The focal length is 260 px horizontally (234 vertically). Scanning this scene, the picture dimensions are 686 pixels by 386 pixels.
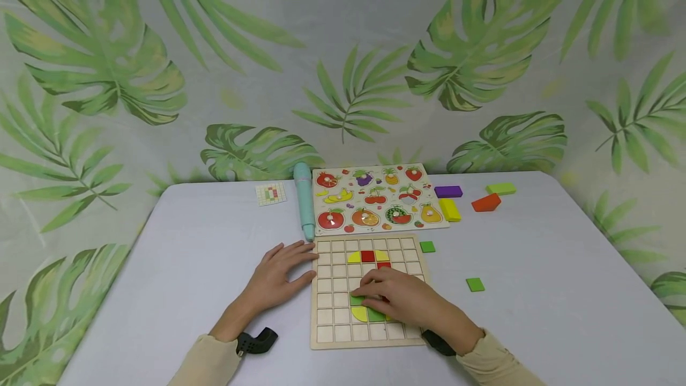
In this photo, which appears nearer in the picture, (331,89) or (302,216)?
(331,89)

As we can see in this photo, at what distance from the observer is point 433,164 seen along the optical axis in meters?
0.692

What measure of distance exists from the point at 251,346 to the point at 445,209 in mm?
469

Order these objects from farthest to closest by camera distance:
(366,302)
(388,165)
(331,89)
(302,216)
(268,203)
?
(388,165), (268,203), (302,216), (331,89), (366,302)

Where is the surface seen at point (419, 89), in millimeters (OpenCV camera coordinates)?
(157, -225, 500)

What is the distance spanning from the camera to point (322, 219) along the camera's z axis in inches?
22.94

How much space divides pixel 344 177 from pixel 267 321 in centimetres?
39.3

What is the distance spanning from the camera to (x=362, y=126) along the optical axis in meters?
0.577

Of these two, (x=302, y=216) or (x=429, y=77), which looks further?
(x=302, y=216)

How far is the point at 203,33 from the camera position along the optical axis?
0.397m

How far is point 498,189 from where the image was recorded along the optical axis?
2.026 feet

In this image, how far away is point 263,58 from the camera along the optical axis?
0.431 m

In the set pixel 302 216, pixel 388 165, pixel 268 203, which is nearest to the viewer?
pixel 302 216

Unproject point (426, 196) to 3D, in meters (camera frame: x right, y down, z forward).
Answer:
(0.212, 0.005, 0.623)

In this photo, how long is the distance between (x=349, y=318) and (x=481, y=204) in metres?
0.401

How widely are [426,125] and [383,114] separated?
11.2 centimetres

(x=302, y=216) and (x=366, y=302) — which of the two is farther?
(x=302, y=216)

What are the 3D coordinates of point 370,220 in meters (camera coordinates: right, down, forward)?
(0.072, 0.065, 0.578)

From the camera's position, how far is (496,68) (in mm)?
464

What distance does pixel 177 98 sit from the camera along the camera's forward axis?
1.602ft

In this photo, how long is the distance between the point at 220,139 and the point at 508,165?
2.427ft

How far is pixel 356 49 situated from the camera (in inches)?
16.71

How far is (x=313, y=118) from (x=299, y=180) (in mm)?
165
